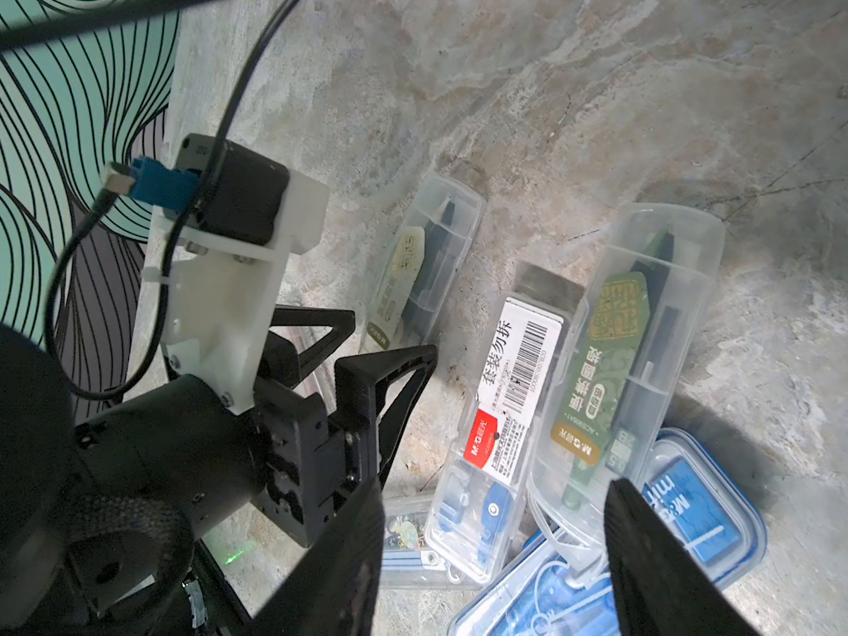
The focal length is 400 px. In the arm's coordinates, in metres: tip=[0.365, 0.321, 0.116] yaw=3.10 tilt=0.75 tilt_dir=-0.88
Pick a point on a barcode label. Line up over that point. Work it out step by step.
Barcode label: pixel (526, 333)
Where the gripper would land: (591, 420)
Offset right in the picture ≈ -0.034 m
Offset up in the picture ≈ 0.031 m
Picture right, in the arm's axes = (cos(yaw), sin(yaw)) = (cos(3.10), sin(3.10)) = (-0.999, 0.042)
Picture up, in the arm's axes = (-sin(yaw), cos(yaw)) = (-0.042, -0.999)
Move = offset right × picture right + offset up × picture up = -0.034 × (-0.999, 0.042) + 0.031 × (-0.042, -0.999) = (0.033, -0.032) m
New position = tip + move = (0.365, 0.321) + (0.033, -0.032) = (0.398, 0.289) m
Distance to move = √(0.033² + (-0.032)²) = 0.046 m
Lined up to begin with (within 0.02 m)? 0.046 ≥ 0.02, so no
